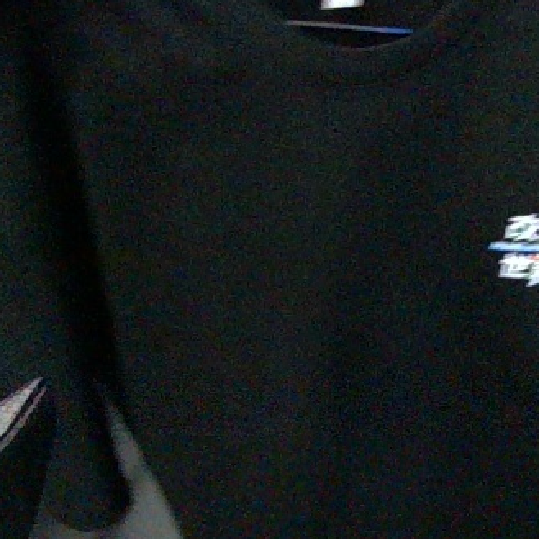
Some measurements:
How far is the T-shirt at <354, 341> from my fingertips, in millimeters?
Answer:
275 millimeters
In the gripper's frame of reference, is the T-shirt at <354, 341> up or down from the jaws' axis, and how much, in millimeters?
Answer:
down: 147 millimeters
